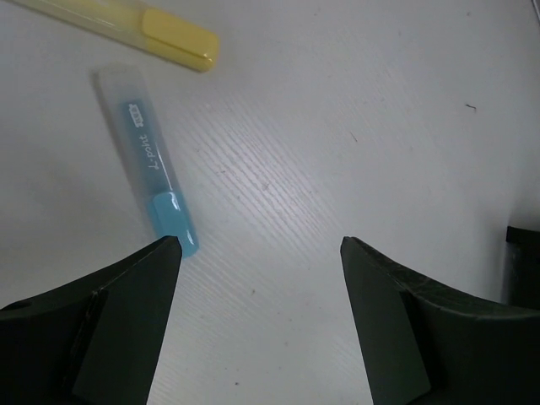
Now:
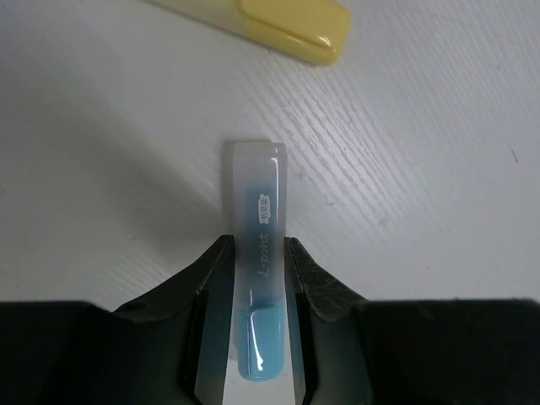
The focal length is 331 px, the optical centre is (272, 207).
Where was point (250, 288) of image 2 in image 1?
moved
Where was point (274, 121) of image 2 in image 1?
[174, 110]
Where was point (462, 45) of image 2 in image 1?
[302, 62]
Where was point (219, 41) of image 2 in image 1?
[129, 55]
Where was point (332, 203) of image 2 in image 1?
[224, 171]
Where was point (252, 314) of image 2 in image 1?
moved
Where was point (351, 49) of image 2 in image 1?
[225, 62]
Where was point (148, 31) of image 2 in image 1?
[76, 46]
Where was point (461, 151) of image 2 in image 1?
[315, 133]
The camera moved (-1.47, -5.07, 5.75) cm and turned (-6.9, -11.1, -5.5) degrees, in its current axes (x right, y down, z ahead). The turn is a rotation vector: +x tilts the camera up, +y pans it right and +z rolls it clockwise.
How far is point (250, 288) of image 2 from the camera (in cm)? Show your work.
Match in image 1: it moved, so can't triangulate
Estimated depth: about 14.8 cm
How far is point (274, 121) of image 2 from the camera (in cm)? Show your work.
Match in image 1: (174, 110)
Lens distortion: small
With the camera's turn undone = (174, 110) rotated by (6.9, 11.1, 5.5) degrees = (250, 63)
Parallax in y = 63 - 121 = -58 px
Pixels from centre = 63 - 207 = -144 px
Depth = (focal length * move down - pixels from centre * move ahead) / parallax = (331 * (-5.07) - (-144) * 5.75) / (-58) = (-1678.17 - (-828)) / (-58) = -850.17 / (-58) = 14.7 cm
